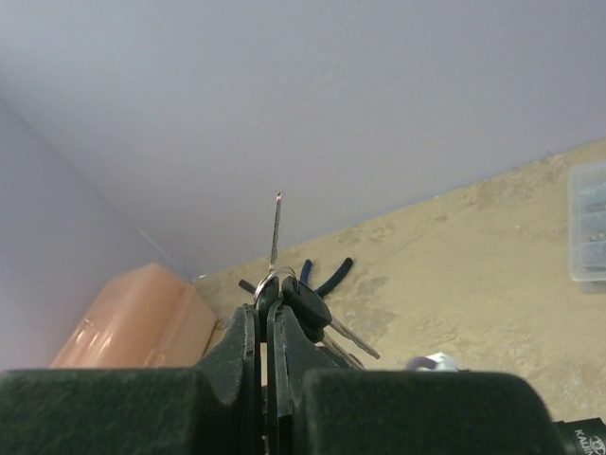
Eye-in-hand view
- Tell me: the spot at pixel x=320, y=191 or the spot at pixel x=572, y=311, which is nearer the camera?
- the spot at pixel x=572, y=311
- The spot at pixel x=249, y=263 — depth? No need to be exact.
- 1055mm
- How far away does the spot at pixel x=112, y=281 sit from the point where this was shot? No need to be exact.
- 900mm
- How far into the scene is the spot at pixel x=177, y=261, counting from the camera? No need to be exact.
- 1138mm
